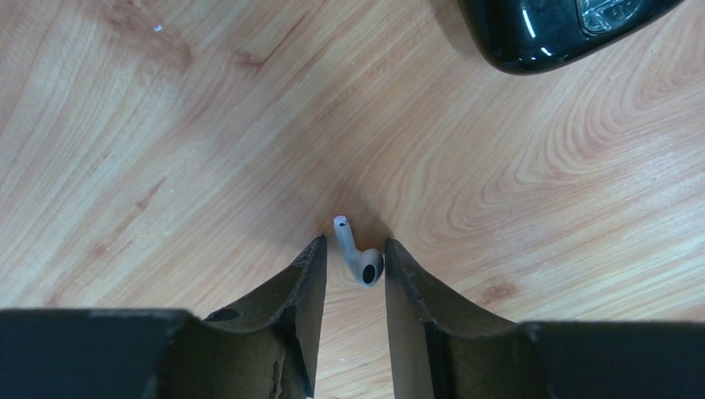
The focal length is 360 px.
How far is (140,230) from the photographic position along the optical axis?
0.150 metres

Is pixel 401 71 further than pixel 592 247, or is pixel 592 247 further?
pixel 592 247

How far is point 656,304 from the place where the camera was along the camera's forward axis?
168 millimetres

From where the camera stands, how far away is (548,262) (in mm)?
154

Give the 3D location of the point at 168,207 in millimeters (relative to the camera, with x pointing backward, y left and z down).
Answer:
(-142, 76, 2)

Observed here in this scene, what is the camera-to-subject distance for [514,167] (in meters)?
0.127

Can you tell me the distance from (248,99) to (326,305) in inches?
4.10

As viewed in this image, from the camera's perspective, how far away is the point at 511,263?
155mm

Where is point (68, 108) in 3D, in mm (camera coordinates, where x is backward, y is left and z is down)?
(-119, 97, -32)

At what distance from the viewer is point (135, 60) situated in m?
0.109

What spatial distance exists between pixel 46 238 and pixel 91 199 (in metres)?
0.037

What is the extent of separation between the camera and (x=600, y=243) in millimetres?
147

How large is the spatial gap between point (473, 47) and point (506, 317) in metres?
0.130

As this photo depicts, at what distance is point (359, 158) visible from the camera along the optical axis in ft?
0.417

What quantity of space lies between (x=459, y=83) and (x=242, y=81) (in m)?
0.068

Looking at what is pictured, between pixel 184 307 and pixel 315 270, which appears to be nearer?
pixel 315 270

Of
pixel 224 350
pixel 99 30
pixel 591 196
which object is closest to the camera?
pixel 224 350
